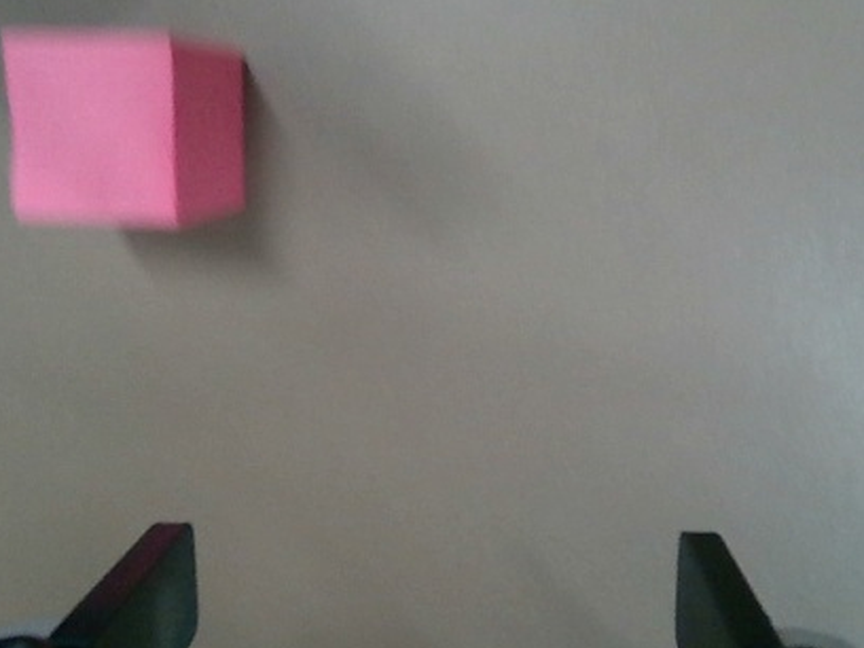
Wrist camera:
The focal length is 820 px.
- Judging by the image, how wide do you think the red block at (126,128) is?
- 0.079m
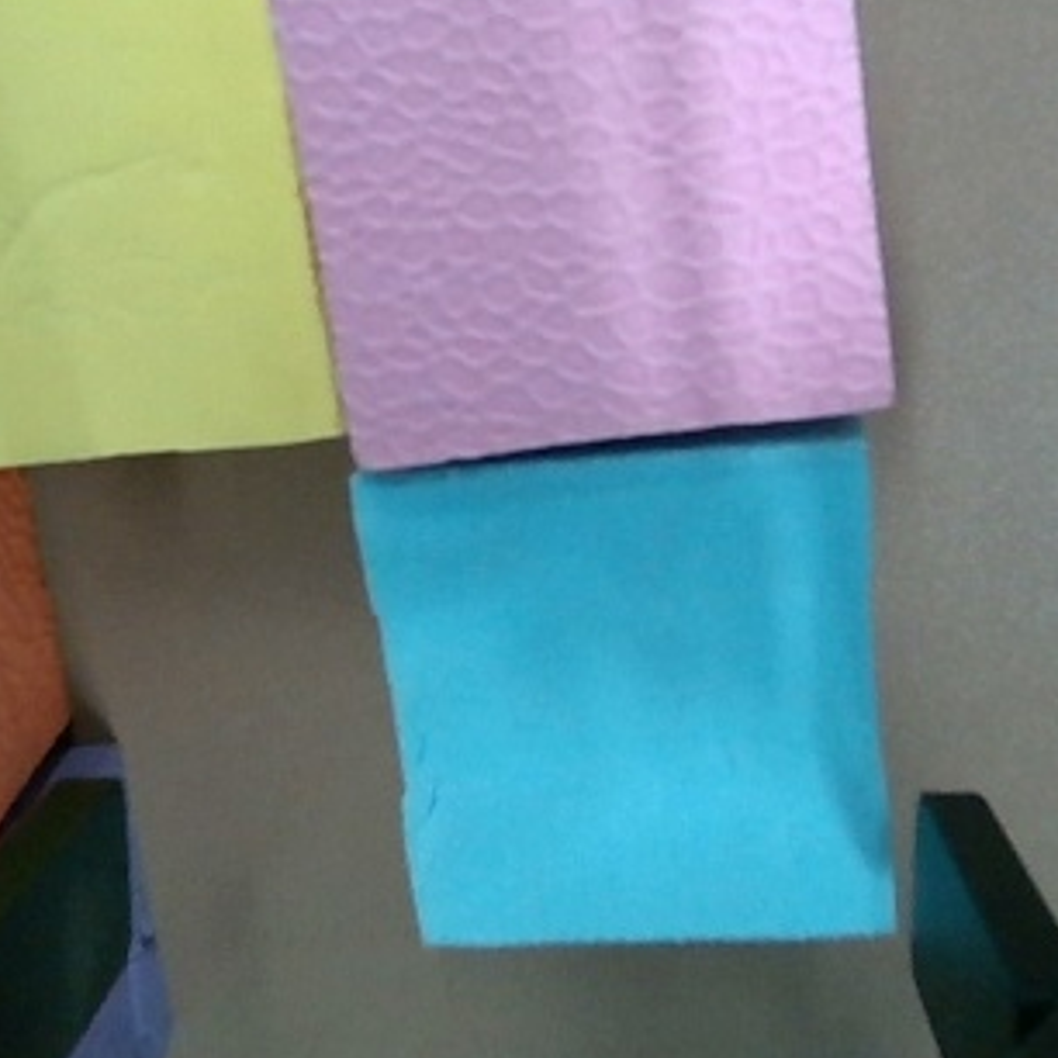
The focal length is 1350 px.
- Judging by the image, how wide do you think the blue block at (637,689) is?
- 0.055m
